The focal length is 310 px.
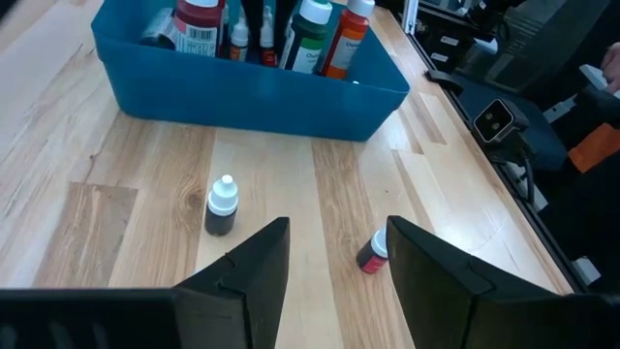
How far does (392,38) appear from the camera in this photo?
588 mm

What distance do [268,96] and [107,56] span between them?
116 mm

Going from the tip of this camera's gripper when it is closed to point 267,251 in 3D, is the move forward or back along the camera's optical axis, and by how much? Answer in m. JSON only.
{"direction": "back", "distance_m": 0.032}

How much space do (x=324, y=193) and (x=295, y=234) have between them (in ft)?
0.17

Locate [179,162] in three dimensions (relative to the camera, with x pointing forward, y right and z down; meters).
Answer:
(0.242, -0.102, -0.012)

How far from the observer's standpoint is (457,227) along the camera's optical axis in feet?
0.96

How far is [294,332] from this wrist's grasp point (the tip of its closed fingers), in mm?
107

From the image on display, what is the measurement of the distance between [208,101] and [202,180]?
2.62 inches

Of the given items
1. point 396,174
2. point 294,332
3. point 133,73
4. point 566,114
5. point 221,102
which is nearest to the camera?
point 294,332

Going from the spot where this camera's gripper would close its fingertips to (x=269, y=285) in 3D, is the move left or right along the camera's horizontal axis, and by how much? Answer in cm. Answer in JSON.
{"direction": "left", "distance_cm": 2.1}

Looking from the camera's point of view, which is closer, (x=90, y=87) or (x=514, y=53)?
(x=90, y=87)

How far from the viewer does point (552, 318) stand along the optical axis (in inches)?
1.59

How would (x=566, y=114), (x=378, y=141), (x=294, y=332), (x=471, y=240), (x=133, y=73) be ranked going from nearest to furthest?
1. (x=294, y=332)
2. (x=133, y=73)
3. (x=471, y=240)
4. (x=378, y=141)
5. (x=566, y=114)

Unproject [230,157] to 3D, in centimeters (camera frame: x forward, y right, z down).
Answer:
(26.2, -6.9, -1.7)

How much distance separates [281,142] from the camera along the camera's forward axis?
29.4cm

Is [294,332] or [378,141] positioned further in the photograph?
[378,141]

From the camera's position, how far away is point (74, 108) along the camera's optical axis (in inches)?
9.63

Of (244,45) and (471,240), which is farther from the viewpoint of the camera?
(244,45)

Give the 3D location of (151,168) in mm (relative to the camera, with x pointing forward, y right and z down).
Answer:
(230, -118, -7)

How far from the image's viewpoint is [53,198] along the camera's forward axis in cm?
19.3

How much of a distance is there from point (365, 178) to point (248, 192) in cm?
11.4

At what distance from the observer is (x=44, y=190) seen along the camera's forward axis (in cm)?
19.4

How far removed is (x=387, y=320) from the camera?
20.9cm

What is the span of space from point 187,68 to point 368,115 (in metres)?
0.16

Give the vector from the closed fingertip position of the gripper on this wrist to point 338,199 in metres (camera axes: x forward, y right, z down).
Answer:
(0.159, 0.012, -0.001)

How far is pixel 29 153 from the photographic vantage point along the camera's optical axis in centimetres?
20.8

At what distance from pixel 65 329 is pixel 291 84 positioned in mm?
237
